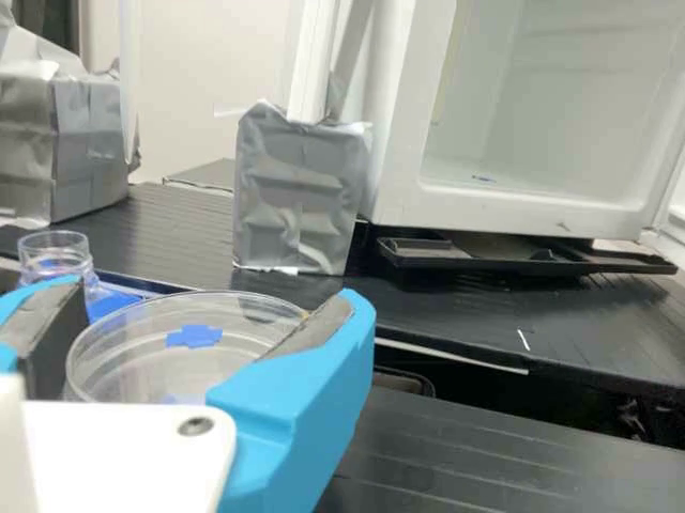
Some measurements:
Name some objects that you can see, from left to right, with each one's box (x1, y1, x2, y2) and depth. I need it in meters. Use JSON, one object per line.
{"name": "silver duct tape block", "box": [0, 0, 130, 222], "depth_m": 0.375}
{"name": "clear plastic bottle", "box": [18, 230, 108, 304], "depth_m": 0.259}
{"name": "silver duct tape block", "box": [233, 100, 370, 275], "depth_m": 0.342}
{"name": "white open cabinet", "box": [349, 0, 685, 240], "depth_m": 0.577}
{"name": "black plastic tray", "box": [377, 232, 678, 276], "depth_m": 0.406}

